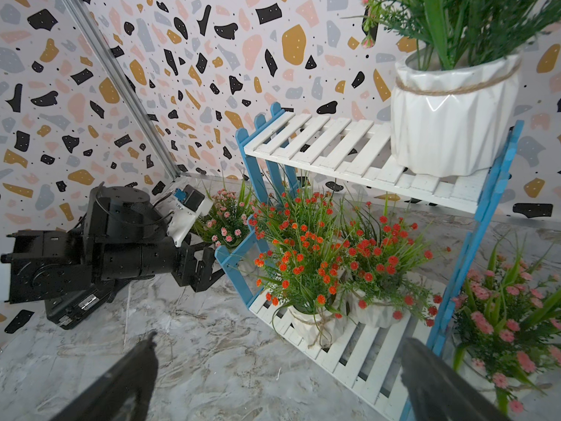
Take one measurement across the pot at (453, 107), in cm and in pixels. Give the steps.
Actual size ≈ 7.9 cm
Opposite edges: (455, 175), (456, 68)
Size in the image = √((456 − 455)² + (175 − 68)²) = 107 px
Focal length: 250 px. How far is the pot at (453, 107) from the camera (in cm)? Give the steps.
Distance = focal length × actual size ÷ size in the image = 250 × 7.9 ÷ 107 = 18.5 cm
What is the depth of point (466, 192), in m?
0.203
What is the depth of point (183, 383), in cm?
41.9
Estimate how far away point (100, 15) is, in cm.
64.8
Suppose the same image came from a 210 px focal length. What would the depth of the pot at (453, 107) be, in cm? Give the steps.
Distance = focal length × actual size ÷ size in the image = 210 × 7.9 ÷ 107 = 15.5 cm
